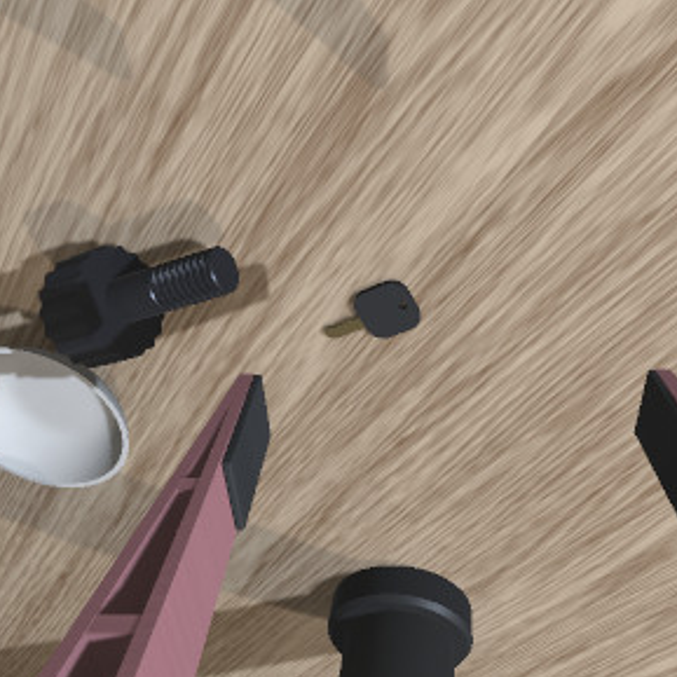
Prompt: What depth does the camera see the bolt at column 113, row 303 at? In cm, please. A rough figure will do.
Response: 23 cm

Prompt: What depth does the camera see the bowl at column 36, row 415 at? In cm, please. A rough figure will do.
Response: 32 cm

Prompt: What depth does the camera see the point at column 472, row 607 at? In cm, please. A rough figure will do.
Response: 37 cm

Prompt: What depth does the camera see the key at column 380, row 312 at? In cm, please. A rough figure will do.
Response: 24 cm

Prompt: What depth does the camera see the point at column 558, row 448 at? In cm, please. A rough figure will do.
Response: 28 cm

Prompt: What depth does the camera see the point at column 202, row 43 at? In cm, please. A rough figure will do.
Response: 19 cm

